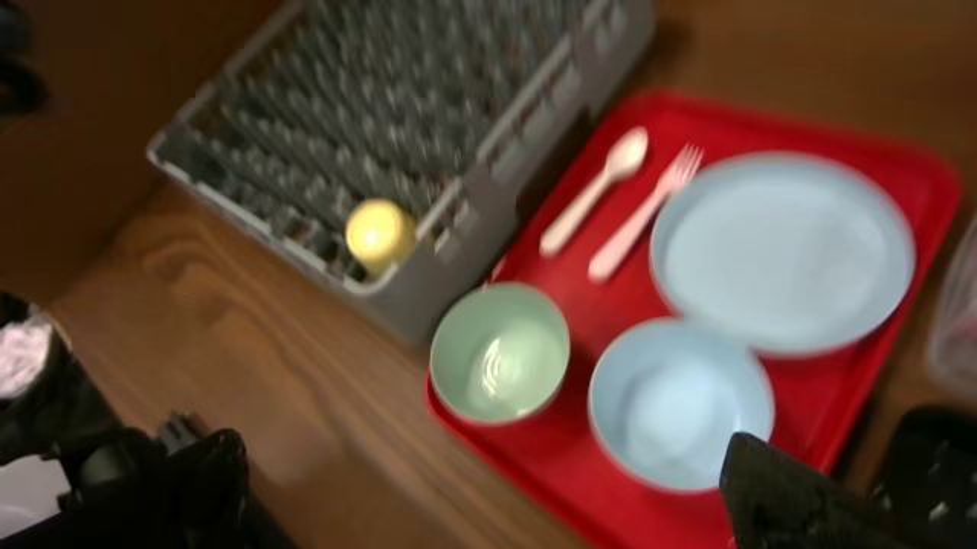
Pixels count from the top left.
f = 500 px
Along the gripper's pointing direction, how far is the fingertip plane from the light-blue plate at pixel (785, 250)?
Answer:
31.2 centimetres.
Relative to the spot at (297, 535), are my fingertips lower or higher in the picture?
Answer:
Higher.
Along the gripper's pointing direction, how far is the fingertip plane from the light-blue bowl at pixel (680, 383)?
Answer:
24.4 centimetres.
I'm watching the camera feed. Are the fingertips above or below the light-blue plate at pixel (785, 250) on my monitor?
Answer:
Below.
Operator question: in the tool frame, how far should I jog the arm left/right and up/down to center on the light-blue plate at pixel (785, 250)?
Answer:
Right: 25.0 centimetres, down: 8.3 centimetres.
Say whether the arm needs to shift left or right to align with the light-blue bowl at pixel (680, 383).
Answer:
Right.
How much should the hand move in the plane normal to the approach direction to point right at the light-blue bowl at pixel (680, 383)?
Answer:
Right: 15.1 centimetres, down: 16.7 centimetres.
